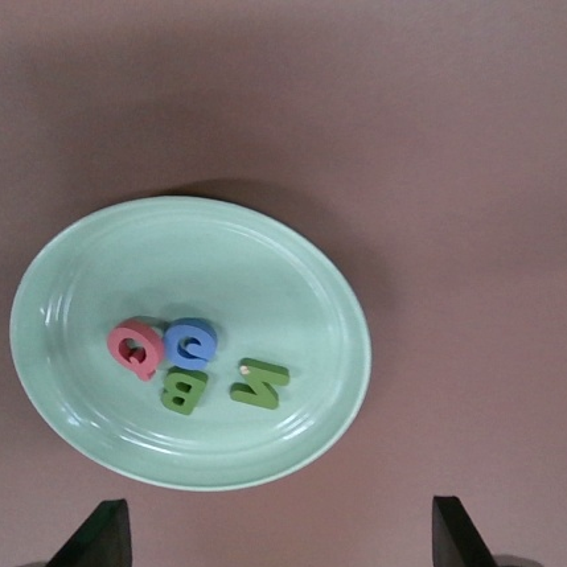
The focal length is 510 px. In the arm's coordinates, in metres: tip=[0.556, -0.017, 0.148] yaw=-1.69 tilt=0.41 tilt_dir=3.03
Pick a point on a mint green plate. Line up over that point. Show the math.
Mint green plate: pixel (167, 258)
Where the gripper would land: (291, 297)
Error right in the picture ≈ -0.067 m
Error up in the picture ≈ 0.026 m
Picture right, in the arm's axes = (cos(yaw), sin(yaw)) = (cos(-1.69), sin(-1.69)) = (-0.119, -0.993)
Picture up, in the arm's axes = (-sin(yaw), cos(yaw)) = (0.993, -0.119)
Move = error right × picture right + error up × picture up = -0.067 × (-0.119, -0.993) + 0.026 × (0.993, -0.119) = (0.034, 0.063) m
New position = tip + move = (0.556, -0.017) + (0.034, 0.063) = (0.590, 0.046) m
Length of the move = √(0.034² + 0.063²) = 0.072 m
Already lined up (within 0.02 m)? 0.072 ≥ 0.02, so no
